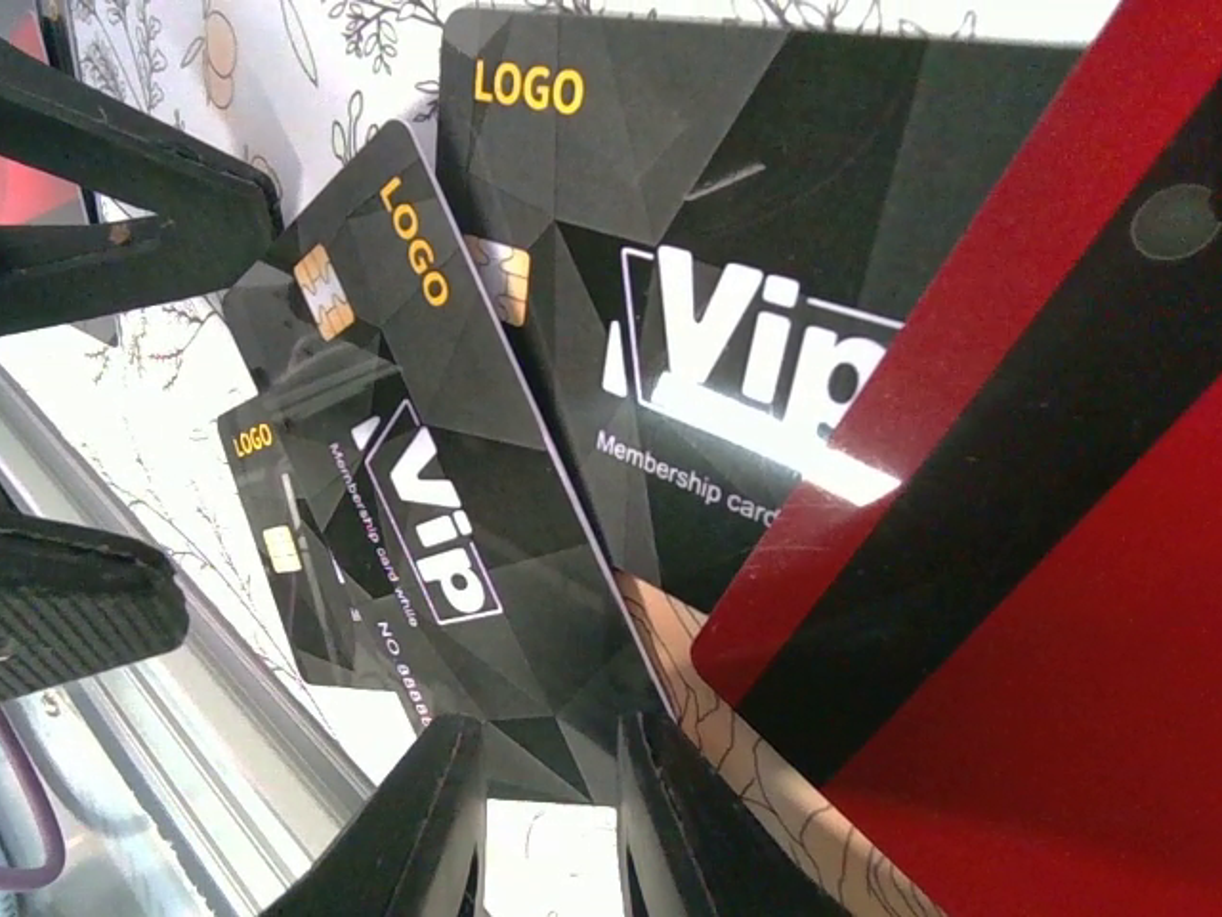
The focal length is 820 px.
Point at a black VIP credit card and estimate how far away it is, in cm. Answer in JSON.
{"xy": [440, 577], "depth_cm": 11.4}
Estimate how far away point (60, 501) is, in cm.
24.3
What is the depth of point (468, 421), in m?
0.100
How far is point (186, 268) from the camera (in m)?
0.123
